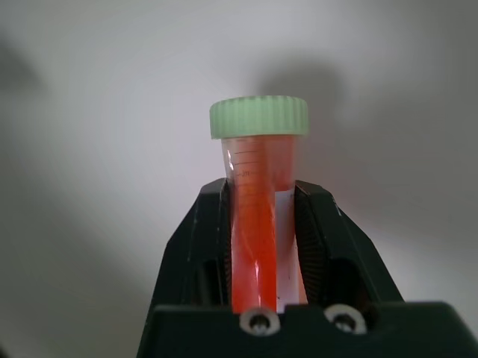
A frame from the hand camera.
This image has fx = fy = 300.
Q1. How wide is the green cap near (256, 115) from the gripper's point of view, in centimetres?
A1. It measures about 1.1 cm.

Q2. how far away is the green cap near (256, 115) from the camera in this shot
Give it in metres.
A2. That's 0.085 m.

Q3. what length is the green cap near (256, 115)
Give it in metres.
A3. Approximately 0.030 m.

